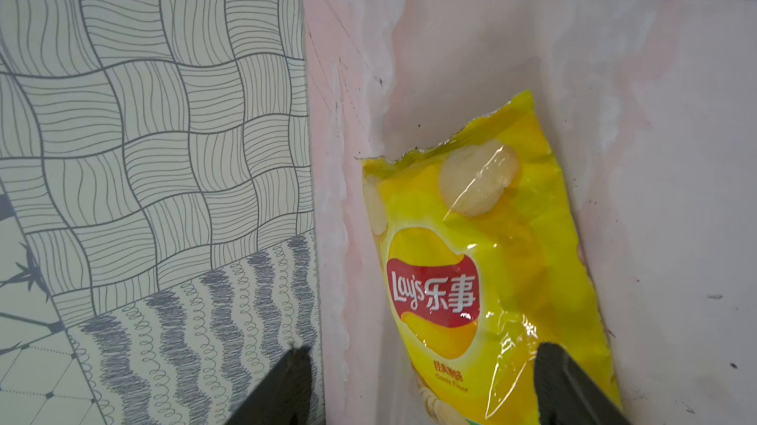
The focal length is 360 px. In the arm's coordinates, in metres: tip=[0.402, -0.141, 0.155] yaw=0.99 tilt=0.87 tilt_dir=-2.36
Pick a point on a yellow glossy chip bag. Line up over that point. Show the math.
Yellow glossy chip bag: at (490, 287)
Where the gripper would land: (629, 211)
Offset right in the picture ≈ -0.040 m
Offset up in the picture ≈ -0.037 m
Picture right, in the arm's axes = (cos(yaw), sin(yaw)) = (cos(0.99), sin(0.99)) = (0.549, 0.836)
Picture up, in the arm's axes = (-sin(yaw), cos(yaw)) = (-0.836, 0.549)
Move = offset right × picture right + offset up × picture up = -0.040 × (0.549, 0.836) + (-0.037) × (-0.836, 0.549) = (0.009, -0.054) m
Target = tip + move = (0.402, -0.141) + (0.009, -0.054) = (0.411, -0.195) m
Length of the move = √(0.009² + (-0.054)²) = 0.055 m
Lined up before moving (within 0.02 m)? 0.055 ≥ 0.02, so no
